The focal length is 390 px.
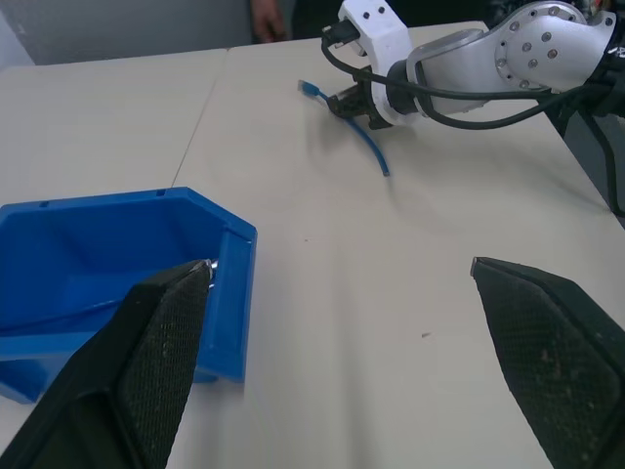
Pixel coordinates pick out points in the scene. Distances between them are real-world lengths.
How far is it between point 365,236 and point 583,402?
0.262m

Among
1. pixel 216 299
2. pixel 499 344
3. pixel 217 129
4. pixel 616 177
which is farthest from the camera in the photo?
pixel 217 129

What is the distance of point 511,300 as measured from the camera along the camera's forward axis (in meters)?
0.083

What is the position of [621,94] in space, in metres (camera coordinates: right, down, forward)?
(0.218, -0.100, 0.267)

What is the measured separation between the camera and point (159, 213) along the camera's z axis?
0.270 meters

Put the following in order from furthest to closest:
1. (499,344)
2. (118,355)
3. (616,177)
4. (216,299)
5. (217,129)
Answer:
(217,129), (616,177), (216,299), (499,344), (118,355)

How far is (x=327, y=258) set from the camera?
312mm

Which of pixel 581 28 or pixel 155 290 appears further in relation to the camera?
pixel 581 28

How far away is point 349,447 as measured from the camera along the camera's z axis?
0.221 meters

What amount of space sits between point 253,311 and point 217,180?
16.3cm

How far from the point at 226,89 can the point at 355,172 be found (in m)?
0.247

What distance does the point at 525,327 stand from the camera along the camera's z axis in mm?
78

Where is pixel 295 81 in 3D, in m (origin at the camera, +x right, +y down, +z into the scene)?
(-0.022, -0.202, 0.502)

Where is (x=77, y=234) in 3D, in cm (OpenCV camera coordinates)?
(-17.4, -0.1, 28.3)

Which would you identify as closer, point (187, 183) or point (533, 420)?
point (533, 420)

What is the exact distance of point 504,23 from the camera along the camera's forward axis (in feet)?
0.897

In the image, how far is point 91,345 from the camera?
0.062 meters

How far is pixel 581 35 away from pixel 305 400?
0.303 metres

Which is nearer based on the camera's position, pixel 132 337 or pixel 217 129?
pixel 132 337

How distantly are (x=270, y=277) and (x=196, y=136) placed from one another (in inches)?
9.07

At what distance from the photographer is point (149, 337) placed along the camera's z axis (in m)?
0.066

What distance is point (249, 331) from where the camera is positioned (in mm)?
275

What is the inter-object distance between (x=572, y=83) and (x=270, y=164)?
26.5 centimetres
